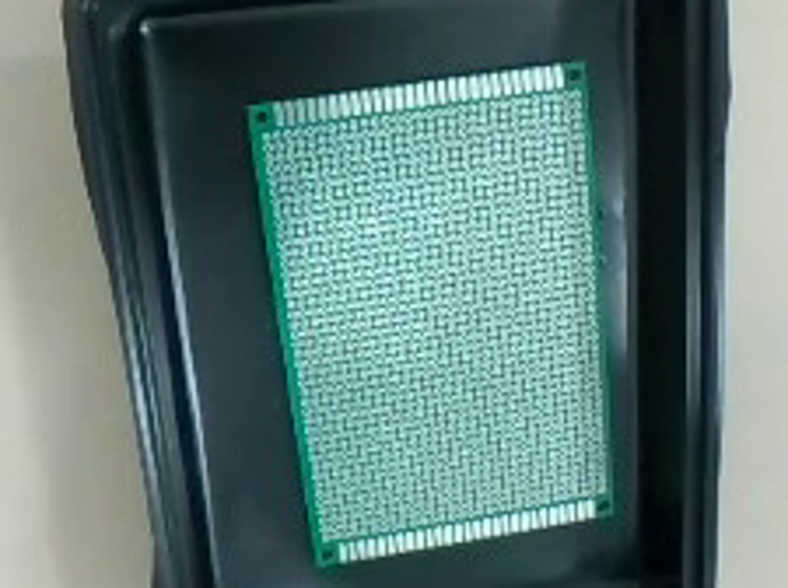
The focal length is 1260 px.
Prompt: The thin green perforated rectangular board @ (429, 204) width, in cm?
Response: 7.8

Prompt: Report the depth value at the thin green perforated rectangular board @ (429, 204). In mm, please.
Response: 291

